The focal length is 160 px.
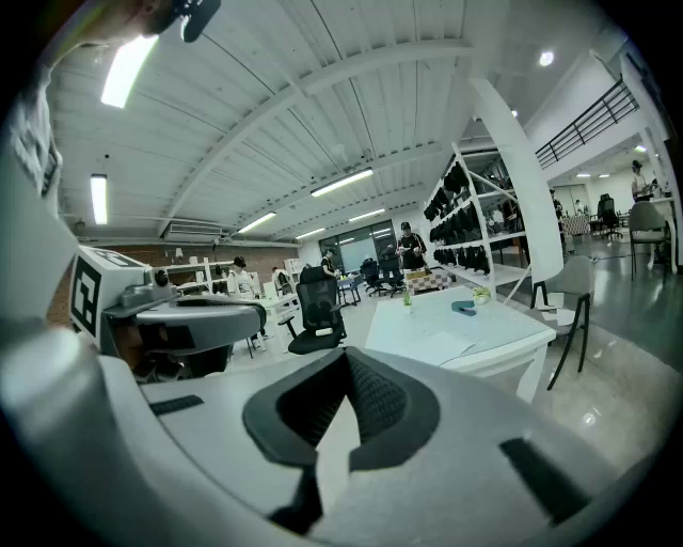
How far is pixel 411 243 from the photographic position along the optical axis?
9.073 feet

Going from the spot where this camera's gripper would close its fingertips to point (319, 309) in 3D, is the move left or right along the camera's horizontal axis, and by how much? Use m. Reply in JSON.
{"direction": "left", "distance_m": 0.268}

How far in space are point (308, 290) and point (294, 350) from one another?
2.369 feet

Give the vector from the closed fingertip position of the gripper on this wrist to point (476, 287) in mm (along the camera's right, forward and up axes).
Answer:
(662, 545, -47)

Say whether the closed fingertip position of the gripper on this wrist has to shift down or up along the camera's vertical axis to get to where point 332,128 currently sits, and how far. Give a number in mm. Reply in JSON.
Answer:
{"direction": "up", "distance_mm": 1992}

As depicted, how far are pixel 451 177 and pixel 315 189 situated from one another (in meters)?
2.32

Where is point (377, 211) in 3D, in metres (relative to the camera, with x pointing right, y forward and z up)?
(1.068, 4.819, 1.780)

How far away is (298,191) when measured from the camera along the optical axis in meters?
3.32

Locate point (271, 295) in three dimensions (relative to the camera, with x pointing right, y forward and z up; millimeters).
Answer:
(-1129, 2379, -438)

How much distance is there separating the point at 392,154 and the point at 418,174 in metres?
1.46

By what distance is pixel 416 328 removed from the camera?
2.067 ft

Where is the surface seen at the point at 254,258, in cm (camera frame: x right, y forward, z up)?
(-289.2, 482.5, 31.3)

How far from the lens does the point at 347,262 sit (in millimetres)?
5304

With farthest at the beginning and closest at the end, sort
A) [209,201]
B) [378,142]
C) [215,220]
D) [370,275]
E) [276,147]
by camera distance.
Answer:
1. [370,275]
2. [215,220]
3. [209,201]
4. [378,142]
5. [276,147]

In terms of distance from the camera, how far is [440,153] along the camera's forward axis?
7.975 ft

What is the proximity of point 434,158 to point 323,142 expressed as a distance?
2.45m

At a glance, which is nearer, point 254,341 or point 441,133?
point 441,133

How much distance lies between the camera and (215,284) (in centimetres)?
329.9

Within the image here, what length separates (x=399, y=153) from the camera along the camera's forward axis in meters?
2.54

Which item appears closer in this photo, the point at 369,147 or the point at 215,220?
the point at 369,147

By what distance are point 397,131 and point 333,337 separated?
304.9cm

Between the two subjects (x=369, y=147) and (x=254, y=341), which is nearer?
(x=369, y=147)

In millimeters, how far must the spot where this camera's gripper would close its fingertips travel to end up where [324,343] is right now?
1461

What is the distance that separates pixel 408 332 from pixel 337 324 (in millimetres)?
1155

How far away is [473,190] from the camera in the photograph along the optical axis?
1.15m

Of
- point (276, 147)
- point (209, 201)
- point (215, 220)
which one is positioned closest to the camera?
point (276, 147)

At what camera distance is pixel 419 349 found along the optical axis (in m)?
0.47
